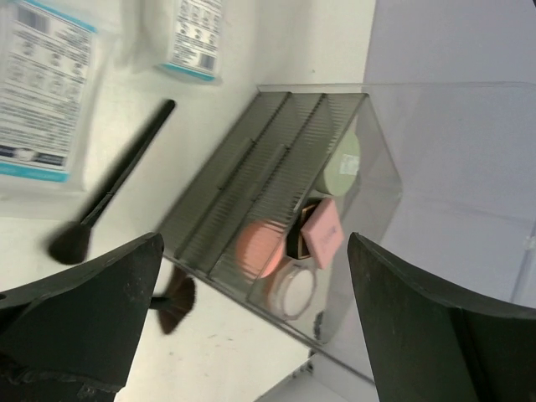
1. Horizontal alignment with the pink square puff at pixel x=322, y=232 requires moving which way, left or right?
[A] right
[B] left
A
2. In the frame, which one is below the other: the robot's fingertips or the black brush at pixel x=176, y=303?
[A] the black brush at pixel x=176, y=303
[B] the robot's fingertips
A
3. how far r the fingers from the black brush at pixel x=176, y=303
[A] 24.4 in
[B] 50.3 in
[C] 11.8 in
C
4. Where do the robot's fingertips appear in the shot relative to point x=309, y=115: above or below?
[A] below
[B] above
A
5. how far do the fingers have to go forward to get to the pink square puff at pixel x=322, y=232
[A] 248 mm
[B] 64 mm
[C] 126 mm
C
